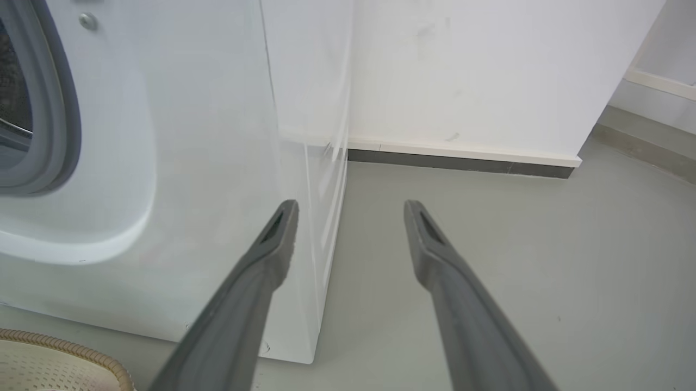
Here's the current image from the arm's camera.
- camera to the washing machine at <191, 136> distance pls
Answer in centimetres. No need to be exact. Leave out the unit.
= 15
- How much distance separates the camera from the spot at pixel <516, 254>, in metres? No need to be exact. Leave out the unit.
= 0.58
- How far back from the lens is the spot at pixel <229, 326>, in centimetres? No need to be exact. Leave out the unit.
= 6
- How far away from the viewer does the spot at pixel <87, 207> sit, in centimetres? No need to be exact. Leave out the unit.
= 24
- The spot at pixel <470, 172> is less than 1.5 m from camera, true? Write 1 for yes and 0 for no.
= 1
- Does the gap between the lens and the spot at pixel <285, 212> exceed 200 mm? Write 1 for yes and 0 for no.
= 0
